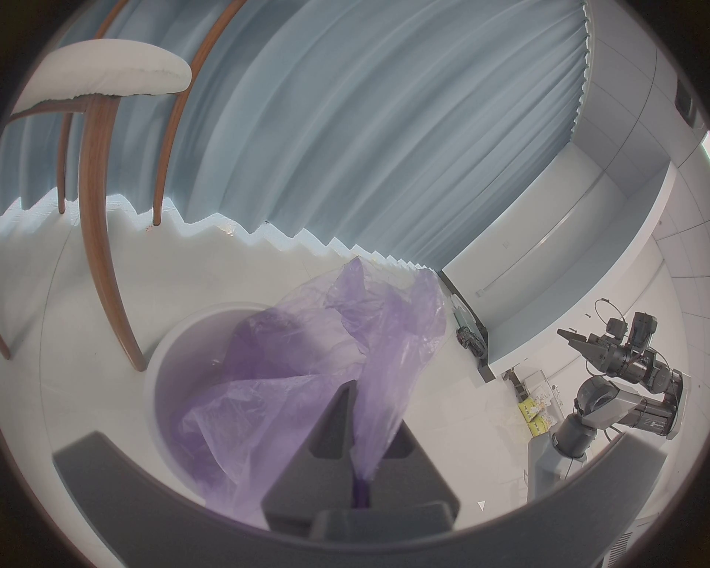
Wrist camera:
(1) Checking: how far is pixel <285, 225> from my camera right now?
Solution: It's 72.8 centimetres away.
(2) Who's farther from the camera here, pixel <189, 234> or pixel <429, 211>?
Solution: Farther: pixel <429, 211>
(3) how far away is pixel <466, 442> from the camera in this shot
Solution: Maybe 65.6 centimetres.
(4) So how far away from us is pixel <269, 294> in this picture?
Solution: The depth is 55.6 centimetres.
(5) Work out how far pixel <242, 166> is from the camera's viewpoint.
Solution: 48.8 centimetres.
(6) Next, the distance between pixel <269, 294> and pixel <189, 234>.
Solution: Roughly 32.8 centimetres in a straight line.
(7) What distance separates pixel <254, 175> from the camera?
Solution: It's 50.7 centimetres away.
